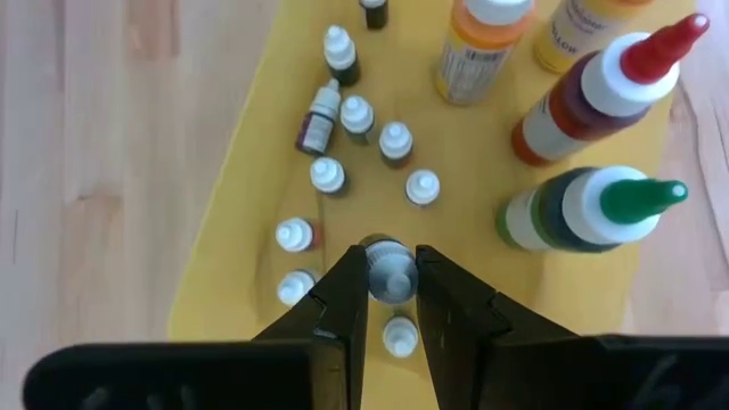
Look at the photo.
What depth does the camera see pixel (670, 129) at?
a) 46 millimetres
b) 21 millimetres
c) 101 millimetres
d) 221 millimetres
d
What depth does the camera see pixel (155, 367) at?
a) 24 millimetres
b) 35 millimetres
b
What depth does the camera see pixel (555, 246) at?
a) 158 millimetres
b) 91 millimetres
a
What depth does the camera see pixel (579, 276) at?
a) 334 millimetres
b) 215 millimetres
b
